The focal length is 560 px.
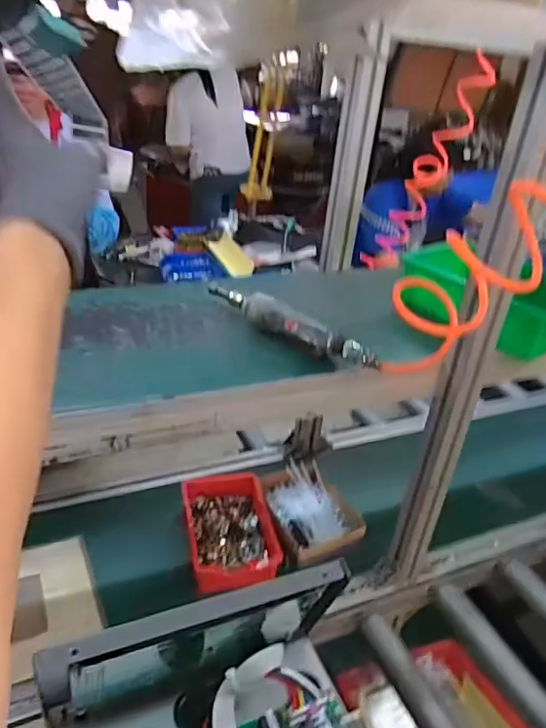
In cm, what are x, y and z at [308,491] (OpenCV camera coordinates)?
(6.5, 23.1, 101.8)

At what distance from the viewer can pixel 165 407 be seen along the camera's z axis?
0.59 meters

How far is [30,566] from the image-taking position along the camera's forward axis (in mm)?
857

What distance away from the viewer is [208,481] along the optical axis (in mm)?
992

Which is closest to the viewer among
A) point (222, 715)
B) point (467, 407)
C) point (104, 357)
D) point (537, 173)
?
point (222, 715)

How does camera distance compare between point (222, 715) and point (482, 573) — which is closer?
point (222, 715)

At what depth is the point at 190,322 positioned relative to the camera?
73.7cm

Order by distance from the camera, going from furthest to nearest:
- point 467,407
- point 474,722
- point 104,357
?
point 474,722 → point 467,407 → point 104,357

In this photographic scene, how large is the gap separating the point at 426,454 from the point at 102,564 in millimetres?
544

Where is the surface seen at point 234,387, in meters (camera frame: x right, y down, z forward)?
(-0.044, 0.027, 0.642)

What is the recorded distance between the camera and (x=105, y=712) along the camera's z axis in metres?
0.46

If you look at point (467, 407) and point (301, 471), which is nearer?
point (467, 407)

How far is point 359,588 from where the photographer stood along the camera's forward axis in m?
0.88

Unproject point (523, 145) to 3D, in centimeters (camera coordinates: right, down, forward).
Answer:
(25.6, -22.3, 57.3)

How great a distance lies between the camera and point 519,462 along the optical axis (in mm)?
1827

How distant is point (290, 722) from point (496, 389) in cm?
119.5

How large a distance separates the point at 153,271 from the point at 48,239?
1.61m

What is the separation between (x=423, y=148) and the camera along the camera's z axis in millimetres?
1936

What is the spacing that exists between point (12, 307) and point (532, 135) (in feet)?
1.73

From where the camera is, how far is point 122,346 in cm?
67.3

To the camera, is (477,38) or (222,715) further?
(477,38)

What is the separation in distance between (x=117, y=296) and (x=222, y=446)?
1.497ft

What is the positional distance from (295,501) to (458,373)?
1.396ft
